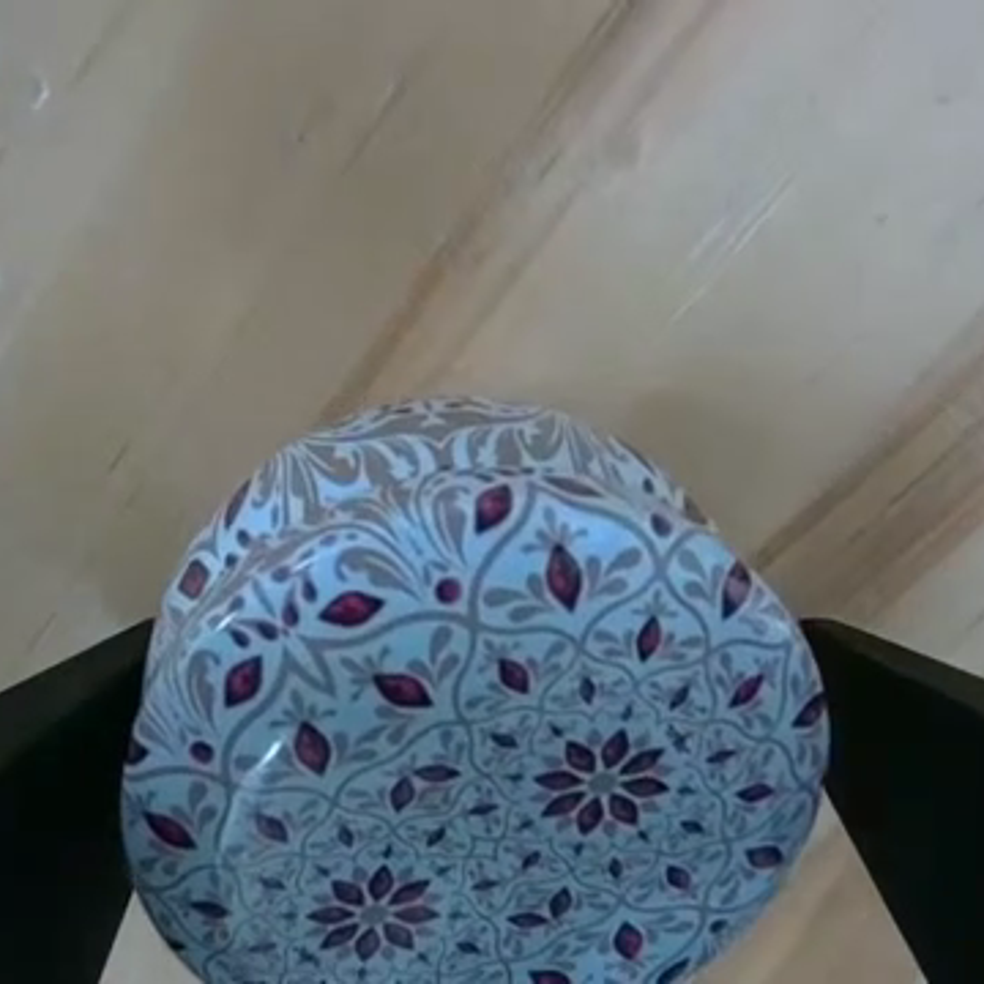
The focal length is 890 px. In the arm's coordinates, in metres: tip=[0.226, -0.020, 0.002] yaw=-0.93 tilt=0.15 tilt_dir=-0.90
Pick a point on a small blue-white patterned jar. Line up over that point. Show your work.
Small blue-white patterned jar: at (474, 739)
Where the gripper would land: (496, 655)
Error right in the picture: about -0.010 m
Error up in the picture: about 0.014 m, after correcting for the viewing angle (in raw pixels, the point is below the landing spot)
Picture right, in the arm's axes = (cos(yaw), sin(yaw)) = (cos(-0.93), sin(-0.93)) = (0.598, -0.802)
Picture up, in the arm's axes = (-sin(yaw), cos(yaw)) = (0.802, 0.598)
Move = error right * picture right + error up * picture up = -0.010 * (0.598, -0.802) + 0.014 * (0.802, 0.598) = (0.005, 0.016) m
Goal = tip + move = (0.226, -0.020) + (0.005, 0.016) = (0.231, -0.004) m
Length of the move = sqrt(0.005^2 + 0.016^2) = 0.017 m
Lined up to begin with (within 0.02 m)? 0.017 < 0.02, so yes
